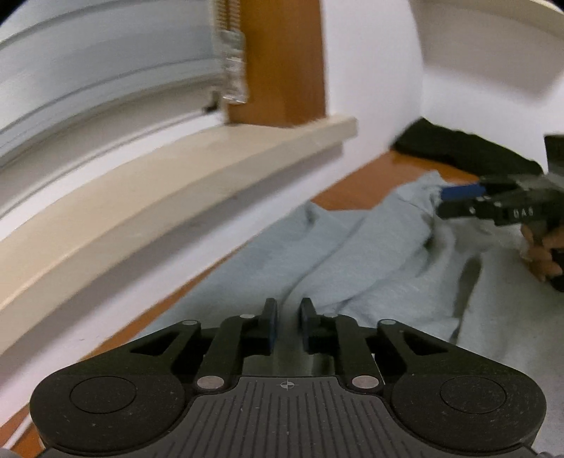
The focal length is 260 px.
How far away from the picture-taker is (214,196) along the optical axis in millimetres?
191

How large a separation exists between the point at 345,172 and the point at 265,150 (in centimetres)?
22.7

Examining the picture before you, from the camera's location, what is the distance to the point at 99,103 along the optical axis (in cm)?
16.2

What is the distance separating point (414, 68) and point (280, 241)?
59.6cm

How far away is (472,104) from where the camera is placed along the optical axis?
528 millimetres

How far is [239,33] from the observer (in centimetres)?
20.9

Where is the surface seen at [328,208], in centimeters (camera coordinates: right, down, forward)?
(5.3, -4.3, 33.8)

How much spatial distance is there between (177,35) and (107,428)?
302mm

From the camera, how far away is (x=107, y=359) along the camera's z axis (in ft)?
0.199

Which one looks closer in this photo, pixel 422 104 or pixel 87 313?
pixel 87 313

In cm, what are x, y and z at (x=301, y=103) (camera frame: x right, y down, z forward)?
(1.6, -14.9, 25.8)

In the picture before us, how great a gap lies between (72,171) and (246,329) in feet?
0.788

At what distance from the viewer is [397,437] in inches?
1.53

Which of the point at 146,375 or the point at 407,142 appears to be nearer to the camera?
the point at 146,375

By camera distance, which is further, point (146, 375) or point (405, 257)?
point (405, 257)

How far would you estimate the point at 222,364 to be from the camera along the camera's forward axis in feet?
0.223

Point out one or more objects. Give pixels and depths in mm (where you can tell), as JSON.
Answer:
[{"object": "wooden tabletop", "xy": [356, 192], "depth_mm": 372}, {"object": "white wall", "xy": [370, 71], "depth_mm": 374}, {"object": "grey garment", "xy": [370, 260]}]

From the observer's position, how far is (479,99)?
19.96 inches
